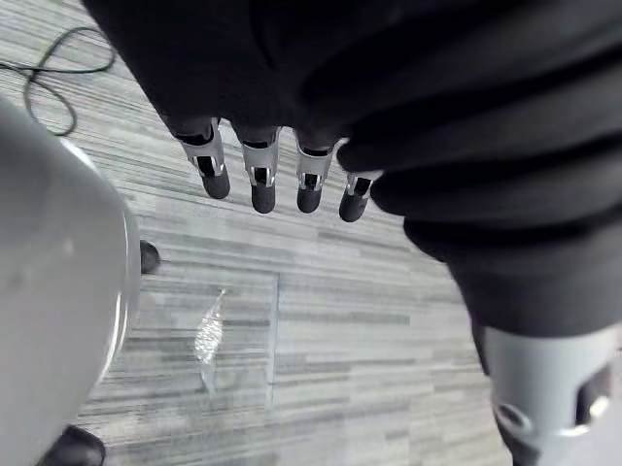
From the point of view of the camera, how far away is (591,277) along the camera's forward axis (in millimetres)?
73

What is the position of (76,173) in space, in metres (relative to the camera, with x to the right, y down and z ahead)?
(-0.132, -0.037, 0.159)

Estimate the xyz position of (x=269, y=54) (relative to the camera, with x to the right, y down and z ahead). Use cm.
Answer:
(-1.1, -4.2, 6.7)

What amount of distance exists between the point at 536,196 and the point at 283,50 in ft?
0.206

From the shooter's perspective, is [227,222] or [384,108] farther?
[227,222]

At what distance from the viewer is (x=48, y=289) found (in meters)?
0.134

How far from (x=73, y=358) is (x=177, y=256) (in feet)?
1.545

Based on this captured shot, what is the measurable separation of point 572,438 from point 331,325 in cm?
65.1

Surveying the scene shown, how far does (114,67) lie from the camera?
0.584m

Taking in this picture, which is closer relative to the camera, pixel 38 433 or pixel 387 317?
pixel 38 433

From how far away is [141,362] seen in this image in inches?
21.83

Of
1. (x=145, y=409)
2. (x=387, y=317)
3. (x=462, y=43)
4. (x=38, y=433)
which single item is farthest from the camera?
(x=387, y=317)

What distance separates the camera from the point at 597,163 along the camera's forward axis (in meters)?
0.054

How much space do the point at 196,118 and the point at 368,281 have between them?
728mm

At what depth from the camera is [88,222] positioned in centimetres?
15.4

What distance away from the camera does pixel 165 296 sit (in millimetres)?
577

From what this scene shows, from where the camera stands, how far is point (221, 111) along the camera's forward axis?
3.55 inches

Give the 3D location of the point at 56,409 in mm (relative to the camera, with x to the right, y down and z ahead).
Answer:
(-134, 85, 148)

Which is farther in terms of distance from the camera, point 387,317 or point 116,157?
point 387,317

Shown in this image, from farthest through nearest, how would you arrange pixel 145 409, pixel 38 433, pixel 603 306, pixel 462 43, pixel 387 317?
pixel 387 317 > pixel 145 409 > pixel 38 433 > pixel 603 306 > pixel 462 43

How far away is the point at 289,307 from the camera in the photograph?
0.689m

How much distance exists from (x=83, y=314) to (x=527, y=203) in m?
0.194

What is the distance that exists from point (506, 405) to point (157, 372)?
0.624 m
